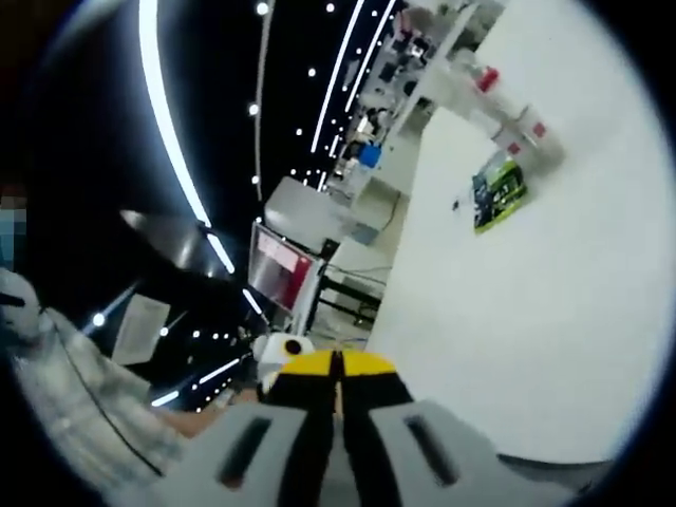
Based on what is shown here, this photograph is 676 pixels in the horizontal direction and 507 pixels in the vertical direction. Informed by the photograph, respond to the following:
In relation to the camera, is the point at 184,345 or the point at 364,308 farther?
the point at 184,345

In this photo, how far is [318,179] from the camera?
18.187 ft

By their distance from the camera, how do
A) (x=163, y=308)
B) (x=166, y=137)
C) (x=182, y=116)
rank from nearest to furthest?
(x=166, y=137), (x=182, y=116), (x=163, y=308)

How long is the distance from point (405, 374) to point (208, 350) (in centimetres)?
580.0

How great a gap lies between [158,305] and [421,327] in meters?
2.983

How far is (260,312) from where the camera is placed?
208.02 inches

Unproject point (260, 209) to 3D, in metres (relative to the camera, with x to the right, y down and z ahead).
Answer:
(-1.886, -1.015, 5.041)

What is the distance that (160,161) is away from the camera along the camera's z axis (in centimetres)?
173.1

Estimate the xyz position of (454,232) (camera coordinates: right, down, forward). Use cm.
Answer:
(21.0, -3.4, 36.0)

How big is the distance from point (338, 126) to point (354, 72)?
167.6cm

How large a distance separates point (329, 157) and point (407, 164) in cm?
340.4

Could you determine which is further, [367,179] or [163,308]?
[367,179]

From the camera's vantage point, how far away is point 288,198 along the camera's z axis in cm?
493.1

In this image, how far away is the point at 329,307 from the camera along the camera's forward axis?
1883 millimetres

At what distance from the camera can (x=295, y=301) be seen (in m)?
0.802

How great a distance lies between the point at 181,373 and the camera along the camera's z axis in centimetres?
342.6

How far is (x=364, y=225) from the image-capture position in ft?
14.432

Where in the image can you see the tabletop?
[528,338]
